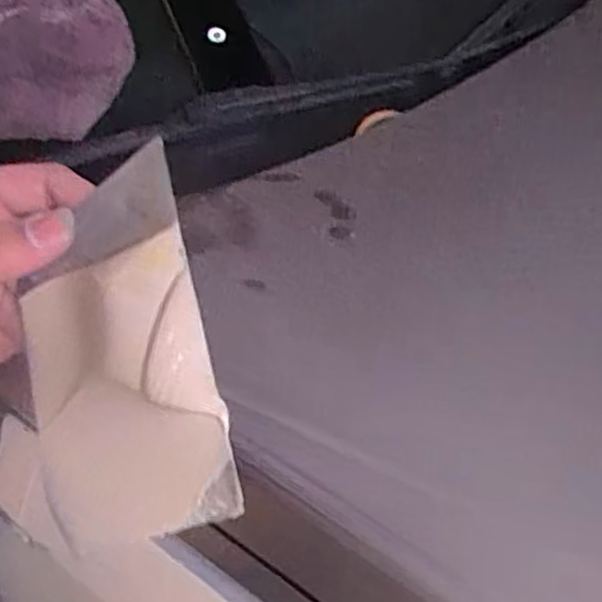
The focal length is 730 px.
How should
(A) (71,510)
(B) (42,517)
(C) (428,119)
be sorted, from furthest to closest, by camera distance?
(C) (428,119) → (B) (42,517) → (A) (71,510)

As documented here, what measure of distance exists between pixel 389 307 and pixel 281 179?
0.16 metres

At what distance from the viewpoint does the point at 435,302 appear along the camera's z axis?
56.7 cm

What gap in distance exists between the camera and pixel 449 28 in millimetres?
1427

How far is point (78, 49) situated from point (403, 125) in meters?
0.30

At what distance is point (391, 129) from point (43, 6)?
1.106 feet

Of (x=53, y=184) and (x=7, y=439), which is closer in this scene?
(x=53, y=184)

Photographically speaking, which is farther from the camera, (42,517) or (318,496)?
(42,517)

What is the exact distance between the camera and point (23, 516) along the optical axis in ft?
1.76

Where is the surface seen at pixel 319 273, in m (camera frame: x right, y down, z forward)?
(0.014, -0.021, 0.575)

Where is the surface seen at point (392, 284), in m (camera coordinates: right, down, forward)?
(0.071, -0.012, 0.576)

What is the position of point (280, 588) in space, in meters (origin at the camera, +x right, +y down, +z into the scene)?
(-0.013, 0.181, 0.454)

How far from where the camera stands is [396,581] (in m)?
0.45

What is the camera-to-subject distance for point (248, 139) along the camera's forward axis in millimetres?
725

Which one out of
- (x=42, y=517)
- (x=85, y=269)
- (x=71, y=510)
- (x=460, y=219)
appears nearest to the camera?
(x=71, y=510)

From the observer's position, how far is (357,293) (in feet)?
1.86

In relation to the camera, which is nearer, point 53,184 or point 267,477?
point 53,184

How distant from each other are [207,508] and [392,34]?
1.36 metres

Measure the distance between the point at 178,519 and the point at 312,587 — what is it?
0.24m

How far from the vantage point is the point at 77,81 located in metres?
0.66

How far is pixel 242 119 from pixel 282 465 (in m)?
0.37

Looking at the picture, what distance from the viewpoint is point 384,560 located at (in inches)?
18.02

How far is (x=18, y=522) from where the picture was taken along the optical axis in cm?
53.9
